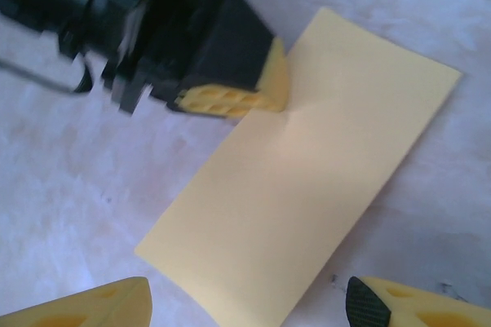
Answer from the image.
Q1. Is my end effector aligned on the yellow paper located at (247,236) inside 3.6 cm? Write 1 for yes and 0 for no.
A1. 0

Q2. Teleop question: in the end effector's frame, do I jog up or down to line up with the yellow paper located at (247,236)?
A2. down

